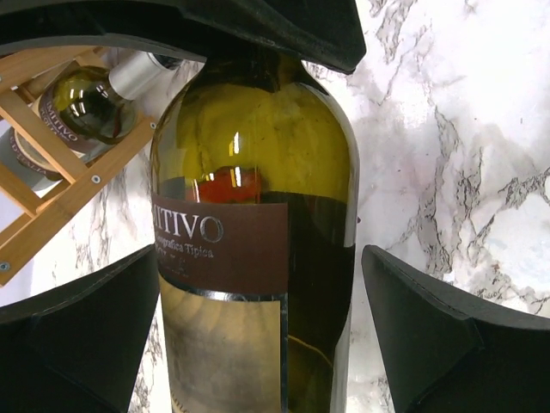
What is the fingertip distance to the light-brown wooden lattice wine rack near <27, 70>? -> 0.282 m away.
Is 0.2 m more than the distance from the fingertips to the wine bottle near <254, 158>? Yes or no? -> yes
